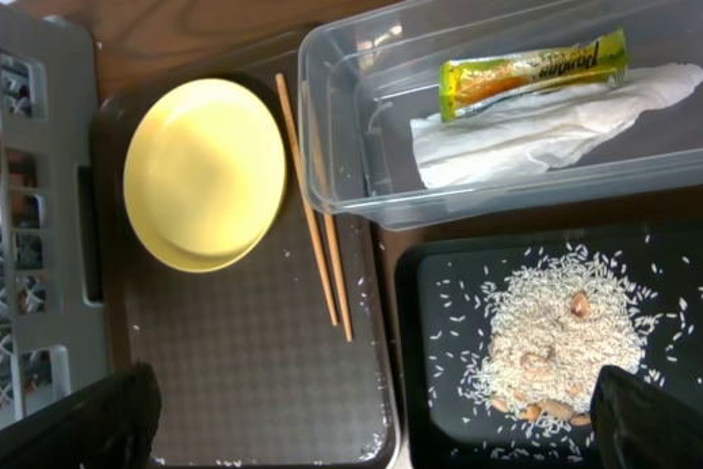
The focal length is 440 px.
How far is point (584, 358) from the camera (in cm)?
32.8
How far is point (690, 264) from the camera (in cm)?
31.0
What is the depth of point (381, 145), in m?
0.381
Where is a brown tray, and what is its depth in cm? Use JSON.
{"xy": [279, 393], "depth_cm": 40.6}
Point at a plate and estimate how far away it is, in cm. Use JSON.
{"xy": [206, 164], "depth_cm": 43.8}
